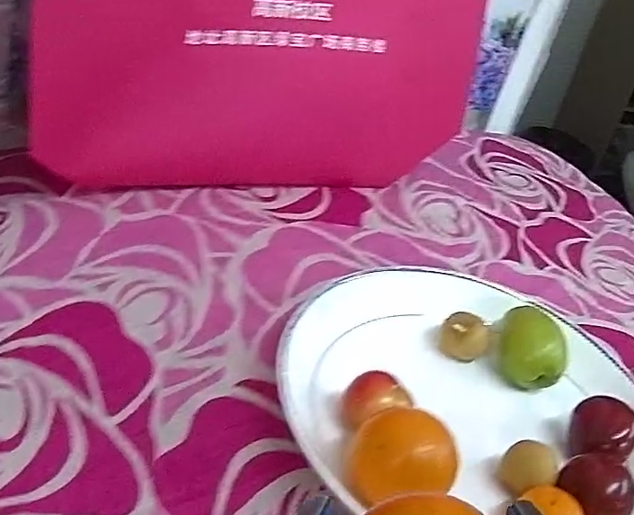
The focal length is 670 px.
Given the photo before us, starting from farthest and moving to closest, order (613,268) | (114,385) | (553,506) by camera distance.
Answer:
(613,268), (114,385), (553,506)

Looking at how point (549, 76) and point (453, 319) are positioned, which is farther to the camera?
point (549, 76)

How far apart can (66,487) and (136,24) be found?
9.21 inches

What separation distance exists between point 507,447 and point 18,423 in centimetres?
21.2

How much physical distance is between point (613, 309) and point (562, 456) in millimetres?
161

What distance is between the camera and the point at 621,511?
25.0cm

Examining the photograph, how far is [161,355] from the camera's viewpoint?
0.30 meters

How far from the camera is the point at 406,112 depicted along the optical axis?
0.44 meters

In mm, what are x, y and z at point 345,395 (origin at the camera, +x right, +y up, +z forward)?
(12, -60, 286)

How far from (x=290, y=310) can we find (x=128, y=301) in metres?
0.08

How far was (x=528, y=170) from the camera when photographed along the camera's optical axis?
22.96 inches

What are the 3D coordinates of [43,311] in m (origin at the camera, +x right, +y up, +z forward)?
(-0.134, -0.022, 0.307)

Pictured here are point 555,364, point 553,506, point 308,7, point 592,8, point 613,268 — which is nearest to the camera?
point 553,506

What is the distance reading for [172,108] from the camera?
0.37 metres

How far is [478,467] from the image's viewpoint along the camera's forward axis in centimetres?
28.5

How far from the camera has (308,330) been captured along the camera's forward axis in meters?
0.31

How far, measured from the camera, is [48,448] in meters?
0.25

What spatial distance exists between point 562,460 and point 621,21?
2.04m

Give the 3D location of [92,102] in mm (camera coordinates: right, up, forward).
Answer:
(-124, 86, 346)

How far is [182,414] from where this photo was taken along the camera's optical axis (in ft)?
0.91

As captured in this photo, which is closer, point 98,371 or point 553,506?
point 553,506

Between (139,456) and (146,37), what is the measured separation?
0.717 feet
